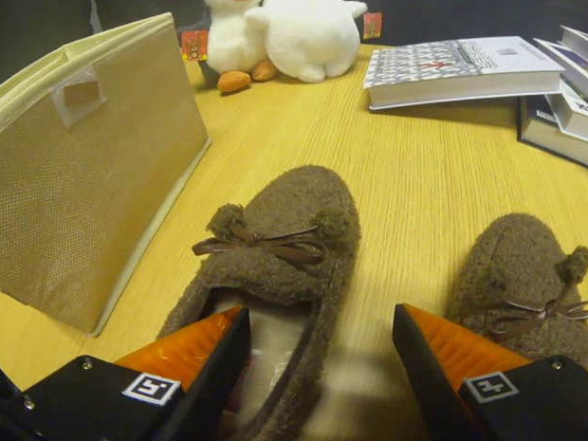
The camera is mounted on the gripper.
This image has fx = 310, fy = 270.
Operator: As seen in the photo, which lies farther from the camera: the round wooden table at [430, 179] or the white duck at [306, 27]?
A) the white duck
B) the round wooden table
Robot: A
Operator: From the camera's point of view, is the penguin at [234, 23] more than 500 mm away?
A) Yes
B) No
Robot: B
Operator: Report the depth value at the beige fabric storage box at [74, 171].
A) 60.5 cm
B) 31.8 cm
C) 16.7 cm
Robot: C
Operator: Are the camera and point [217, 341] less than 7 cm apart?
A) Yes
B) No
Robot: B
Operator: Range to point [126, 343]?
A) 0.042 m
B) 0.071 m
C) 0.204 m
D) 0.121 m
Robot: C
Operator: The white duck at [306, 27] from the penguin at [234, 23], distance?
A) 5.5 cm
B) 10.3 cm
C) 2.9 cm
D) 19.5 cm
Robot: B
